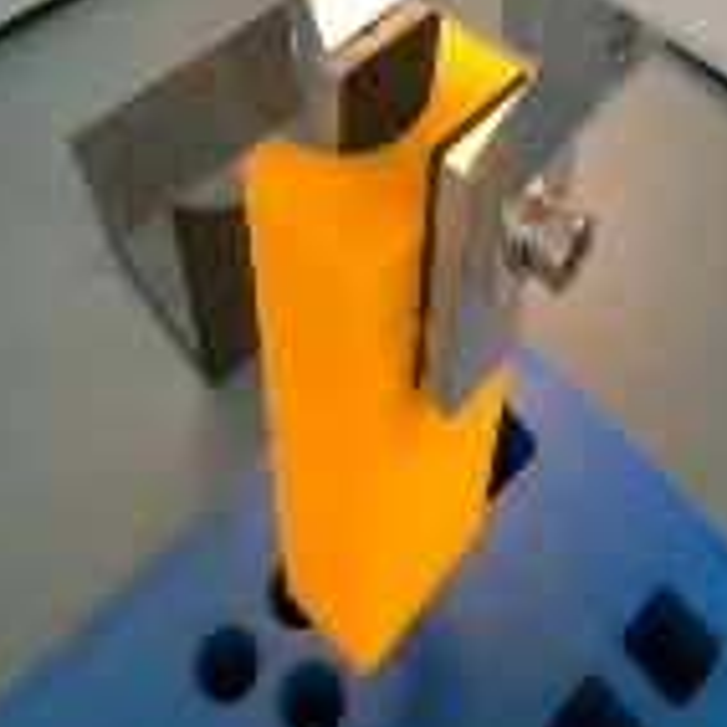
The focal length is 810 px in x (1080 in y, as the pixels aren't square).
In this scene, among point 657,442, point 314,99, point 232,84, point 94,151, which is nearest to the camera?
point 314,99

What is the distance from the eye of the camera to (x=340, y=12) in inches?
5.04

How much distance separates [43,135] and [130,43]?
0.07 m

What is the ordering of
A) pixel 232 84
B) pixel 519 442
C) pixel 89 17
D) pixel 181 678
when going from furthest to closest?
1. pixel 89 17
2. pixel 232 84
3. pixel 519 442
4. pixel 181 678

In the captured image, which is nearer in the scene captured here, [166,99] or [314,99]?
[314,99]

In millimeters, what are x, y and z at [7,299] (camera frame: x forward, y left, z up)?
(363, 160, 21)

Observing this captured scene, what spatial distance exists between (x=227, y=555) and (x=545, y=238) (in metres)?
0.15

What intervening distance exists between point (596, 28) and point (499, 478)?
0.645ft

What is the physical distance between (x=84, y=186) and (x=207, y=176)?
2.44 inches

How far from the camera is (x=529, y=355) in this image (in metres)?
0.28

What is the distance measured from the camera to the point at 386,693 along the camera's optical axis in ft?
0.72

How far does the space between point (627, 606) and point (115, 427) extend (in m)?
0.21

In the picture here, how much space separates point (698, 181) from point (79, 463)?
11.85 inches

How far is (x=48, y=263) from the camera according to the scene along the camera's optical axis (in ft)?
1.23

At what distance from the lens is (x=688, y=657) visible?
238 mm

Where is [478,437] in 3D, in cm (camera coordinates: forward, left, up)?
(18.0, -2.6, -1.3)

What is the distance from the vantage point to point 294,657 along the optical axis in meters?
0.22

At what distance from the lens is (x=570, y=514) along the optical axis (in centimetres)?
24.7

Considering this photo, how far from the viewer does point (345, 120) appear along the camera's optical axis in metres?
0.13

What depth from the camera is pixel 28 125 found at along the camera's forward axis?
1.388 feet

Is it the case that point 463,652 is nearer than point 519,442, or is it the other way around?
point 463,652

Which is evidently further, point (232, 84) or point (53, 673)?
point (232, 84)

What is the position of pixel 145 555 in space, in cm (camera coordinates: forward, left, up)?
(29.8, 8.2, -5.4)
